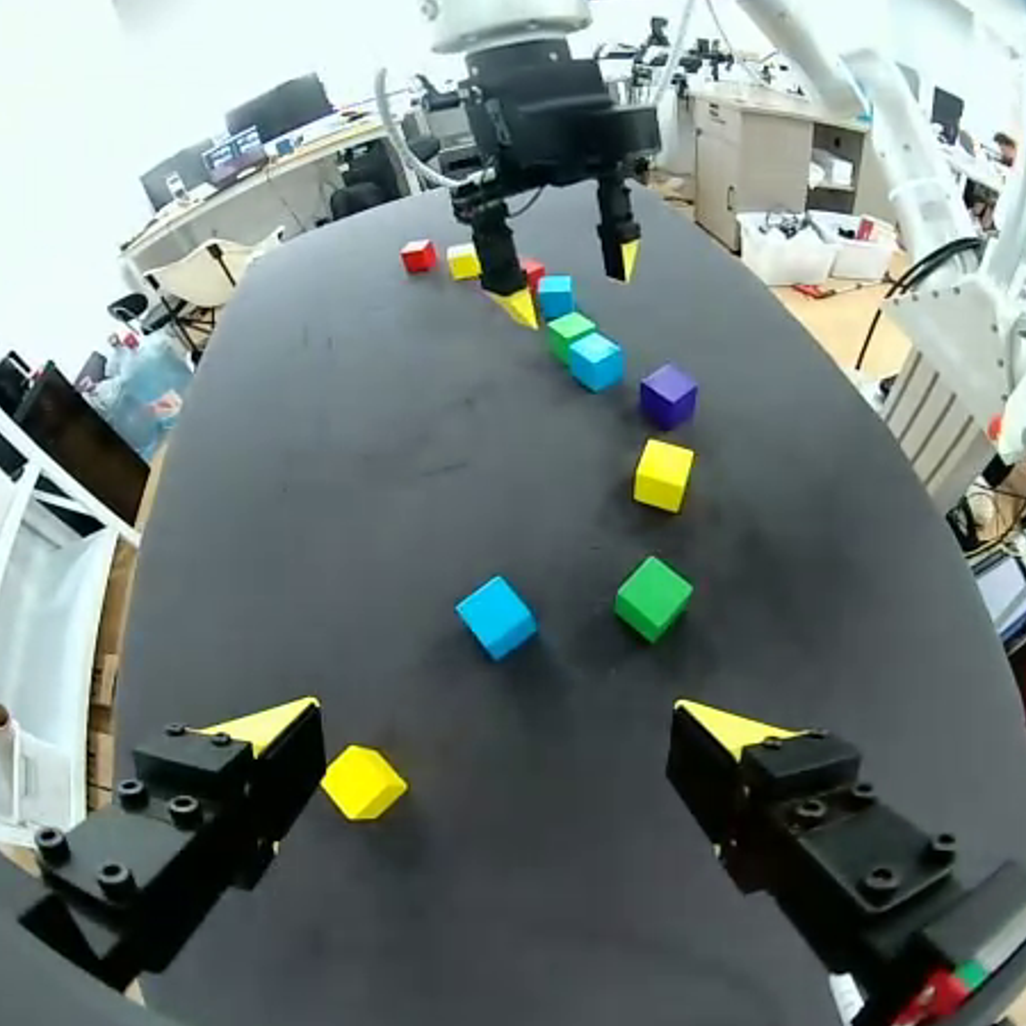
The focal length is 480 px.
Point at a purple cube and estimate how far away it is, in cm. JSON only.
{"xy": [666, 395], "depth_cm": 30.8}
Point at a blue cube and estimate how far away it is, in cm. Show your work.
Location: (489, 612)
Edges: (478, 591), (519, 646)
Span in the image = sqrt((519 - 478)^2 + (646 - 591)^2) = 69 px
Actual span: about 3.8 cm
Depth = focal length * actual span / span in the image = 480 * 3.8 / 69 = 26.4 cm
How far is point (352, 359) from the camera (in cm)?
45.2
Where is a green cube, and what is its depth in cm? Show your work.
Location: (650, 596)
Edges: (629, 625), (674, 571)
Span in the image = sqrt((674 - 629)^2 + (625 - 571)^2) = 70 px
Actual span: about 3.8 cm
Depth = focal length * actual span / span in the image = 480 * 3.8 / 70 = 26.1 cm
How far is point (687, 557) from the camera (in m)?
0.28
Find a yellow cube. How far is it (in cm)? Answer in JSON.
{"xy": [662, 475], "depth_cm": 27.8}
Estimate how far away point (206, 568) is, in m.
0.35
